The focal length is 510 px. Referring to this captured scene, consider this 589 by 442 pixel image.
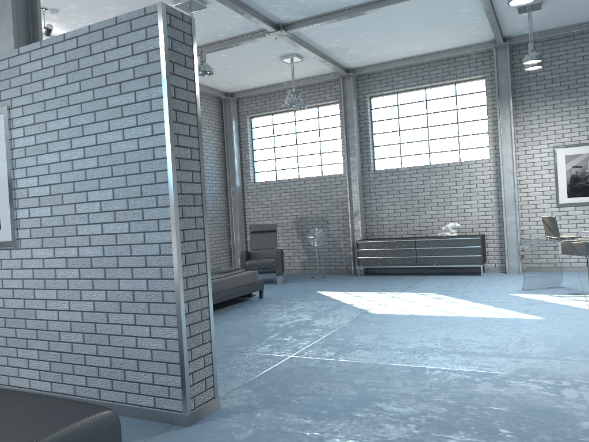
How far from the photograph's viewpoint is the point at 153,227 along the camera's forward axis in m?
3.08

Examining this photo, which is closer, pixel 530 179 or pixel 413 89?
pixel 530 179

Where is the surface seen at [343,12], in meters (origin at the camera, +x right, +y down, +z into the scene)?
(0.67, -2.87, 7.01)

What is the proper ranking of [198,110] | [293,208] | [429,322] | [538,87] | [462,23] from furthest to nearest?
1. [293,208]
2. [538,87]
3. [462,23]
4. [429,322]
5. [198,110]

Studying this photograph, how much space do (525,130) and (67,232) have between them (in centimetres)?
782

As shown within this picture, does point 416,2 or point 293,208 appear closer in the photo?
point 416,2

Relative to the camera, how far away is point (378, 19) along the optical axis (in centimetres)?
745

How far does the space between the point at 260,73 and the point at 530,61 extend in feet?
15.8

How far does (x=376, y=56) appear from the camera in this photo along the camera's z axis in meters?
9.23

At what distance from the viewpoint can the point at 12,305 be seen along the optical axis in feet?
12.2

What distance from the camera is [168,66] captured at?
9.88 feet

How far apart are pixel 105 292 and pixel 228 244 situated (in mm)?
8005

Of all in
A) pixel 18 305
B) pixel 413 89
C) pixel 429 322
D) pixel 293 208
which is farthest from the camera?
pixel 293 208

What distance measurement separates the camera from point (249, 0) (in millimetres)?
6533

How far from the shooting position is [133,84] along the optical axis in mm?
3115

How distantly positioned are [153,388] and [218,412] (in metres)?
0.43

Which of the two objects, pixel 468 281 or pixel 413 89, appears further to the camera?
pixel 413 89

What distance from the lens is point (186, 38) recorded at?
3.18 m

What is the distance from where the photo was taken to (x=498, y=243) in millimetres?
9014

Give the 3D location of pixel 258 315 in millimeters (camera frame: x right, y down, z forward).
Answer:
(-447, 1176, 6337)

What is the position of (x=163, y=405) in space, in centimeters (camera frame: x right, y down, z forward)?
(-80, 112, 309)

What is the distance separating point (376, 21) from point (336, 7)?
86 centimetres

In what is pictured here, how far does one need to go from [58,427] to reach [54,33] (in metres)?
6.59
